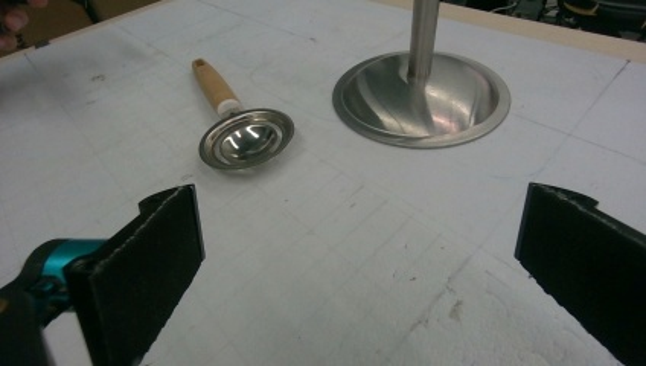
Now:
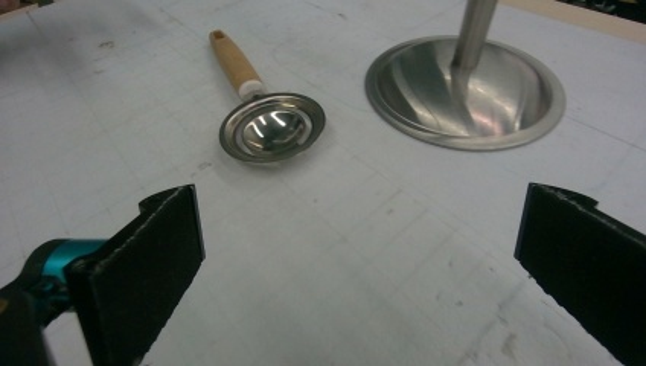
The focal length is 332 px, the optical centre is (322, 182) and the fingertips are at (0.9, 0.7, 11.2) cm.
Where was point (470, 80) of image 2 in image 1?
[426, 87]
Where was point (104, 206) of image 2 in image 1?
[95, 218]
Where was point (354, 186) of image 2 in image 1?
[321, 186]
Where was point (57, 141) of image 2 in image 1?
[52, 164]
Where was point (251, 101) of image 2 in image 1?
[229, 118]
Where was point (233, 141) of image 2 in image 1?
[212, 153]
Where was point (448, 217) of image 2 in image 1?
[405, 206]
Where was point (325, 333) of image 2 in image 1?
[293, 312]
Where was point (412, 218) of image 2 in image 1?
[372, 210]
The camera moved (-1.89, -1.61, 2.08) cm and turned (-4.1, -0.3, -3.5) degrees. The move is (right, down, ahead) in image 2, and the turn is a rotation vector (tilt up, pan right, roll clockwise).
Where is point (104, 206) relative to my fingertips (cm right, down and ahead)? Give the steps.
Match in image 1: (95, 218)
Lens distortion: small
Without the rotation = (95, 218) rotated by (4.1, 0.3, 3.5) degrees = (97, 180)
Disparity in y = 180 - 206 = -26 px
Pixels from centre = 180 - 182 = -2 px
Depth = (focal length * move down - pixels from centre * move ahead) / disparity = (332 * (-1.61) - (-2) * 2.08) / (-26) = (-534.52 - (-4.16)) / (-26) = -530.36 / (-26) = 20.4 cm
Right of the camera = (x - centre x) * depth / focal length = (104 - 322) * 20.4 / 332 = -13.4 cm
Down from the camera = (y - centre y) * depth / focal length = (206 - 182) * 20.4 / 332 = 1.5 cm
From the fingertips = (right, down, depth) - fingertips = (-13.4, 1.5, 20.4) - (0.9, 0.7, 11.2) = (-14.3, 0.8, 9.2) cm
Between the fingers? no
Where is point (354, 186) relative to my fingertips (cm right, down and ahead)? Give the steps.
Match in image 1: (321, 186)
Lens distortion: small
Without the rotation = (321, 186) rotated by (4.1, 0.3, 3.5) degrees = (323, 162)
Disparity in x = 323 - 354 = -31 px
Pixels from centre = 323 - 322 = 1 px
Depth = (focal length * move right - pixels from centre * move ahead) / disparity = (332 * (-1.89) - 1 * 2.08) / (-31) = (-627.48 - 2.08) / (-31) = -629.56 / (-31) = 20.3 cm
Right of the camera = (x - centre x) * depth / focal length = (354 - 322) * 20.3 / 332 = 2.0 cm
Down from the camera = (y - centre y) * depth / focal length = (186 - 182) * 20.3 / 332 = 0.2 cm
From the fingertips = (right, down, depth) - fingertips = (2.0, 0.2, 20.3) - (0.9, 0.7, 11.2) = (1.1, -0.5, 9.1) cm
Between the fingers? no
